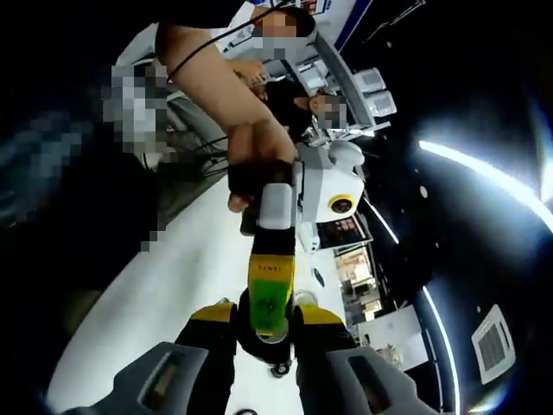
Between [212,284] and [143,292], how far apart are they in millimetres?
89

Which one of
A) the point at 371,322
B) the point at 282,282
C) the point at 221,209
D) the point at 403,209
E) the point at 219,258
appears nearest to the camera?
the point at 282,282

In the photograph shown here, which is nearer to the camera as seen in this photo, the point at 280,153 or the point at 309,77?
the point at 280,153

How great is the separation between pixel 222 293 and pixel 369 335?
5359 mm

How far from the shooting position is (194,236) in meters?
0.197

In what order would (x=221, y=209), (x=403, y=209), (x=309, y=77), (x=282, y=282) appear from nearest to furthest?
1. (x=282, y=282)
2. (x=221, y=209)
3. (x=309, y=77)
4. (x=403, y=209)

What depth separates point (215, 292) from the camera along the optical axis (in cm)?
19.1

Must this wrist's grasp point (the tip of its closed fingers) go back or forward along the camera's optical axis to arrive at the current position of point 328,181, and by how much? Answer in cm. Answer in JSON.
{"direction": "forward", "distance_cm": 2.8}

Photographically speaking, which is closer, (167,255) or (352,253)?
(167,255)

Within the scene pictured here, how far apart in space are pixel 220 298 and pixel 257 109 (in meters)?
0.221

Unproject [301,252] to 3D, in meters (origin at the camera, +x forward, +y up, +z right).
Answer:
(0.586, -0.112, 0.103)

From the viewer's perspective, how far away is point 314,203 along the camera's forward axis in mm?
178

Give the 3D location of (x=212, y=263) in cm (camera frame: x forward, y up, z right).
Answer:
(20.7, -5.3, -6.8)

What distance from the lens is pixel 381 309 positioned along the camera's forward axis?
4.154 m

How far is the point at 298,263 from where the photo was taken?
20.16 inches

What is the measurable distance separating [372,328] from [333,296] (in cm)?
465.6

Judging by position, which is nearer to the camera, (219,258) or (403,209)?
(219,258)

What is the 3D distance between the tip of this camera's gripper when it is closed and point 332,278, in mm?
1012

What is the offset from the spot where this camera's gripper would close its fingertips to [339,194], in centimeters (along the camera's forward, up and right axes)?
(3.8, 7.9, 5.5)

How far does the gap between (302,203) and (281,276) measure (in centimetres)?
9.9

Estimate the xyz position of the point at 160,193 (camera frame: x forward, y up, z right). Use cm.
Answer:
(16.9, 2.7, -11.7)

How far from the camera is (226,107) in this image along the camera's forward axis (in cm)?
17.2

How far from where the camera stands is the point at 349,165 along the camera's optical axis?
6.48 inches

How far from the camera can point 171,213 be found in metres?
0.176

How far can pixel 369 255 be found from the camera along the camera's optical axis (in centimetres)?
500.2

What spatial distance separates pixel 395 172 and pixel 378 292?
3.503 meters

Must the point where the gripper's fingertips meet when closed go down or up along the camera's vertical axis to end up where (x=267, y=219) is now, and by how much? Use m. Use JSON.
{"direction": "up", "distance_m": 0.055}
